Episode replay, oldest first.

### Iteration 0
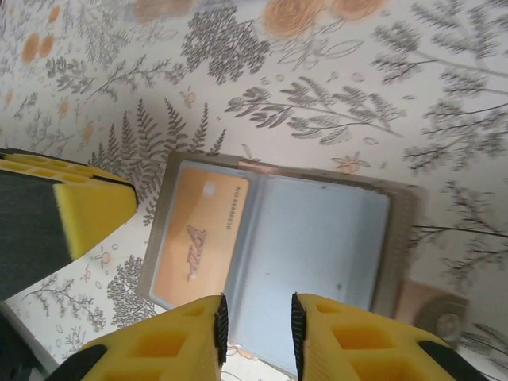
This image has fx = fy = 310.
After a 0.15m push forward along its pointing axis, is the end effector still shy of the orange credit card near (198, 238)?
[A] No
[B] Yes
A

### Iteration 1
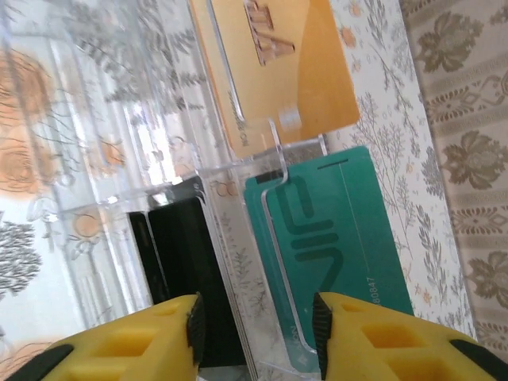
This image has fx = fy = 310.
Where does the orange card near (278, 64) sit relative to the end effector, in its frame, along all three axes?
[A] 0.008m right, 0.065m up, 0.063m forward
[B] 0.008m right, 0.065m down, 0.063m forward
A
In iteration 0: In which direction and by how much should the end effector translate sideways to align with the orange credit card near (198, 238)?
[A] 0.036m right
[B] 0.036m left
B
